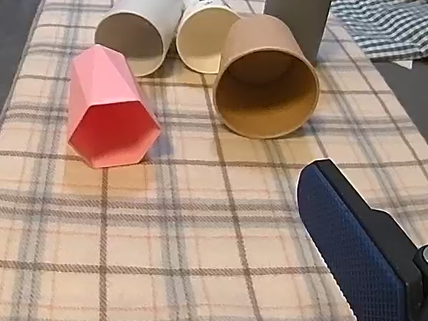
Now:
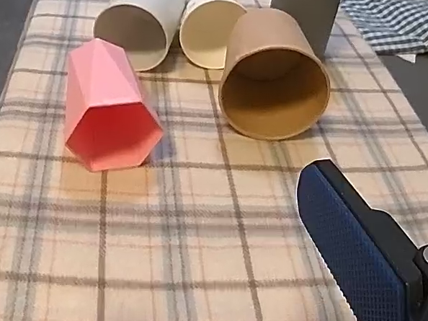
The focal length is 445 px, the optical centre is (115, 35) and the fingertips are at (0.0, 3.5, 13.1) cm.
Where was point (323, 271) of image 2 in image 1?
[316, 260]
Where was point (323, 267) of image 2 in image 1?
[317, 256]
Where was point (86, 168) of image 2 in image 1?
[87, 165]
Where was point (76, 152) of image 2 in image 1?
[78, 150]
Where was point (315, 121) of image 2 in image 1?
[306, 120]
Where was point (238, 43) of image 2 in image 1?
[231, 47]
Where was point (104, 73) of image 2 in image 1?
[104, 77]
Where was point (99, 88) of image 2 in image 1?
[99, 90]
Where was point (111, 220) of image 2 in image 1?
[111, 213]
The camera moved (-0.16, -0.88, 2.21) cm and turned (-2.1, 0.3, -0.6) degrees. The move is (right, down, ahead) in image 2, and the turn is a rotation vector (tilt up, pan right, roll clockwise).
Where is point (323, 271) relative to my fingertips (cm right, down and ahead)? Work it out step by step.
Same point in image 1: (316, 260)
Lens distortion: too large to triangulate
Estimated depth ≈ 23.7 cm
Right of the camera ≈ 13.6 cm
Down from the camera ≈ 15.3 cm
Offset = (right, down, depth) − fingertips = (13.6, 15.3, 23.7) − (0.0, 3.5, 13.1) = (13.6, 11.8, 10.6) cm
If I closed now, would that point be between the fingertips? no
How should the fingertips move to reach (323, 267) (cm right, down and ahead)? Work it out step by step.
Same point in image 1: (317, 256)
Lens distortion: too large to triangulate
Estimated depth ≈ 23.9 cm
Right of the camera ≈ 13.7 cm
Down from the camera ≈ 15.1 cm
Offset = (right, down, depth) − fingertips = (13.7, 15.1, 23.9) − (0.0, 3.5, 13.1) = (13.7, 11.6, 10.8) cm
If I closed now, would that point be between the fingertips? no
